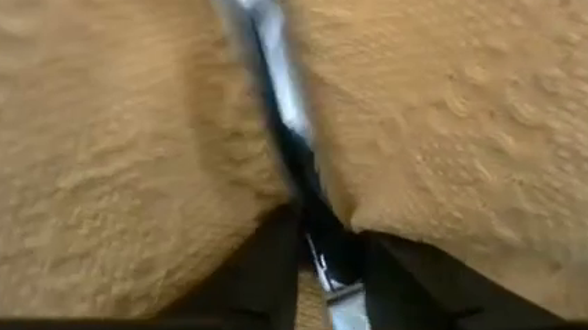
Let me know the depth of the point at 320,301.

8.9 cm

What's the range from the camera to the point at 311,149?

8.0 cm

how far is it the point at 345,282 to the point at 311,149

2.8 cm

